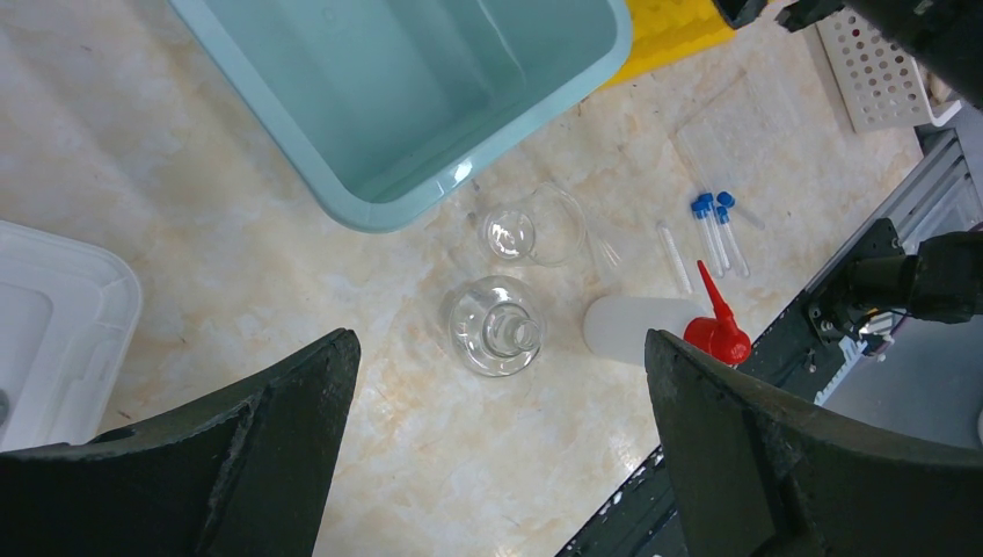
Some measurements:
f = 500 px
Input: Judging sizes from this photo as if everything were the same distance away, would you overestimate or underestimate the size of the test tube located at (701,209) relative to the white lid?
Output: underestimate
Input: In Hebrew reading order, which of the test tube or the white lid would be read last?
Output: the white lid
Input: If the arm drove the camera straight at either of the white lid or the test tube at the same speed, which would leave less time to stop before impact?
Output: the white lid
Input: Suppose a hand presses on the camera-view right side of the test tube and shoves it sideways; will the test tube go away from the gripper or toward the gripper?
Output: toward the gripper
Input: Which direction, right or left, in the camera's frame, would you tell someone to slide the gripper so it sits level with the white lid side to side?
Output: left
